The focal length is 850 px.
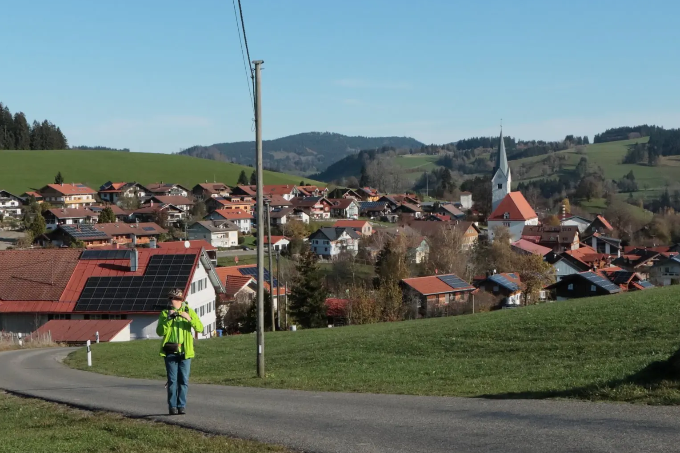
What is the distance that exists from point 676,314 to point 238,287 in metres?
51.2

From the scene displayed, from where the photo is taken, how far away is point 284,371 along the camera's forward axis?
844 inches

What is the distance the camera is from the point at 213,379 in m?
19.6

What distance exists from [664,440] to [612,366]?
26.1ft

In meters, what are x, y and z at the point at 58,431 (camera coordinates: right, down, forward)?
(-4.00, 2.92, 11.96)

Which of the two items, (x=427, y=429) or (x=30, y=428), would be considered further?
(x=30, y=428)

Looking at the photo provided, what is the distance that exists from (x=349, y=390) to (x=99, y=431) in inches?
207

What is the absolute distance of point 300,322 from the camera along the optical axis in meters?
61.5

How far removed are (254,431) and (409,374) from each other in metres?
8.08

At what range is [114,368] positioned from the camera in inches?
1036

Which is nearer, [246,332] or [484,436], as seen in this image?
[484,436]

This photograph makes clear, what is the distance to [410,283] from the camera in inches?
2770

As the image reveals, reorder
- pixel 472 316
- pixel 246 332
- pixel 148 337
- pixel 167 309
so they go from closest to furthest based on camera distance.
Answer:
pixel 167 309
pixel 472 316
pixel 148 337
pixel 246 332

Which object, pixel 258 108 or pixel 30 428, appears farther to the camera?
pixel 258 108

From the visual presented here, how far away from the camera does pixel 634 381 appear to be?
40.3ft

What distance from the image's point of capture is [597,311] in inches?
1032

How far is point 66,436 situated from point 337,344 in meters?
17.0

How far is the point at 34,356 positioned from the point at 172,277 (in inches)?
729

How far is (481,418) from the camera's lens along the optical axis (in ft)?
35.7

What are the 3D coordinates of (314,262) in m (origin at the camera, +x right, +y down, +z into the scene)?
(-1.90, 2.68, 63.80)

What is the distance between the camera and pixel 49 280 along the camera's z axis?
5206 centimetres

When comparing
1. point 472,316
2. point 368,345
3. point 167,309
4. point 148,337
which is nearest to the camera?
point 167,309

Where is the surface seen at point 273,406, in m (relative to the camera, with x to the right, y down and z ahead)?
(-1.05, 2.82, 13.34)
